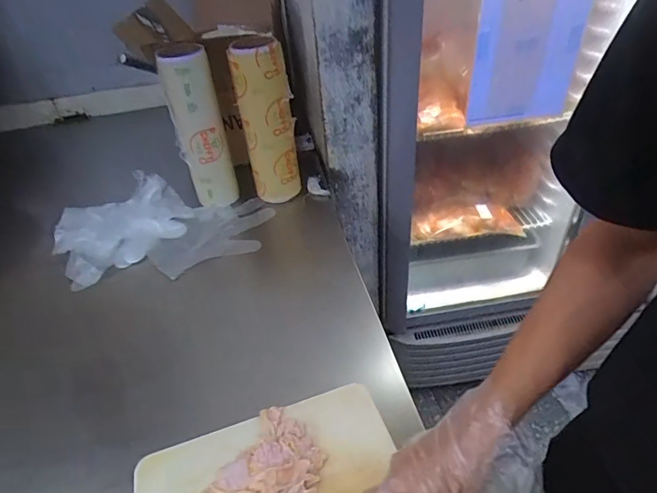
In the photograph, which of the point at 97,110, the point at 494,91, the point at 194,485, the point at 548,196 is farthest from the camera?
the point at 97,110

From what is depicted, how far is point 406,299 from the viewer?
1290 mm

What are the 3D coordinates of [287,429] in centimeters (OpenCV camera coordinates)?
(-5.1, 22.5, 55.2)

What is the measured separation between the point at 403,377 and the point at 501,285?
40.9 cm

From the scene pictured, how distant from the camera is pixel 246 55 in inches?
30.60

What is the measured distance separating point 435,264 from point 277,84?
2.270ft

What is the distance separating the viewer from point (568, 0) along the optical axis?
2.643 feet

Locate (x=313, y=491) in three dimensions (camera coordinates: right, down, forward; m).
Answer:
(-0.017, 0.269, 0.495)

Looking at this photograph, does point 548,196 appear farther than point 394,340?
No

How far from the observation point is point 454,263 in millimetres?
1295

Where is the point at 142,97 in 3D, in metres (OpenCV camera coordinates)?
(-0.599, -0.481, 1.449)

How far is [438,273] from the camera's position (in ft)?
4.280

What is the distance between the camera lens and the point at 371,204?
42.69 inches

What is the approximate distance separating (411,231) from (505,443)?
0.824m

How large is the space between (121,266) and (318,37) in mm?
563

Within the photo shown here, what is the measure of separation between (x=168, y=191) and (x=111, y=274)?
0.855ft

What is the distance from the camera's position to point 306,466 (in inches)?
20.17

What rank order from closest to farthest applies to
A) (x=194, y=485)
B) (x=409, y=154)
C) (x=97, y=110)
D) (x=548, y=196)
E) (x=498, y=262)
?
1. (x=194, y=485)
2. (x=409, y=154)
3. (x=548, y=196)
4. (x=498, y=262)
5. (x=97, y=110)

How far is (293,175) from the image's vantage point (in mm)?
956

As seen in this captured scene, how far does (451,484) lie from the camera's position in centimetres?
38.9

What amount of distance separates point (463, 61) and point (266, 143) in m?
0.547

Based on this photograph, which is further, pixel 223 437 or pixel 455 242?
pixel 455 242

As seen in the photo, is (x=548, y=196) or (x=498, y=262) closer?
(x=548, y=196)
